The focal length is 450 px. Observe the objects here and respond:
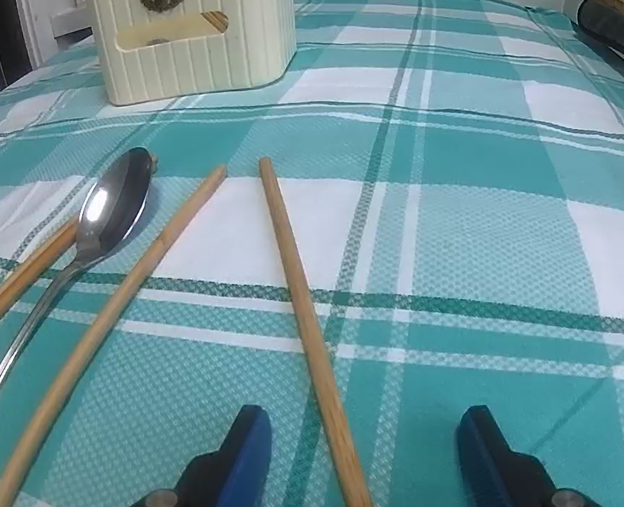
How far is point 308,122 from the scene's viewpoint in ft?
0.878

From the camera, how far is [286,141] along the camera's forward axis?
9.88 inches

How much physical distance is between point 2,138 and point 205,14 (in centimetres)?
24.0

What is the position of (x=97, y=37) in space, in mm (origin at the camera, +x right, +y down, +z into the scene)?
(-180, -180, 303)

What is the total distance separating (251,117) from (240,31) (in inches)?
3.03

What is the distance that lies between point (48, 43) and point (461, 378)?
1.047 metres

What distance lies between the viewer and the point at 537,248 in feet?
0.543

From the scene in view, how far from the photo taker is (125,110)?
0.330 metres

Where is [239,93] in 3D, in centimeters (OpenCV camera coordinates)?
(-5.8, -12.4, 32.6)

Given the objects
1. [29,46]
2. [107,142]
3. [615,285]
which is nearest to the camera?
[615,285]

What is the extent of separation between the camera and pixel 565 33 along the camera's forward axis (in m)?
0.500

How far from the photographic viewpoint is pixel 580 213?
182 millimetres

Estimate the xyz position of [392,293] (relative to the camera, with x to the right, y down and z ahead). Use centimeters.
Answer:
(2.8, 1.4, 15.5)

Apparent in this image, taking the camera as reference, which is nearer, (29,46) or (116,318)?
(116,318)

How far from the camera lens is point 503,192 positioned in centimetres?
19.7

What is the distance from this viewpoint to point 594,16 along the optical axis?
1.420ft

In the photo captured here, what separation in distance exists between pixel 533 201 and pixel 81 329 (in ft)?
0.672

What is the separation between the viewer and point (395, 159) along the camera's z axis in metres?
0.226

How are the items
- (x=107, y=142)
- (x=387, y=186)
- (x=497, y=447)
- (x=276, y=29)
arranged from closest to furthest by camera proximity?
(x=497, y=447) → (x=387, y=186) → (x=107, y=142) → (x=276, y=29)

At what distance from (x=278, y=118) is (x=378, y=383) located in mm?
198

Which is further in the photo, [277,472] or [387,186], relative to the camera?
[387,186]

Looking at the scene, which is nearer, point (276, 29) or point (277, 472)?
point (277, 472)

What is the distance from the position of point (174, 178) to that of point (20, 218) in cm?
10.3
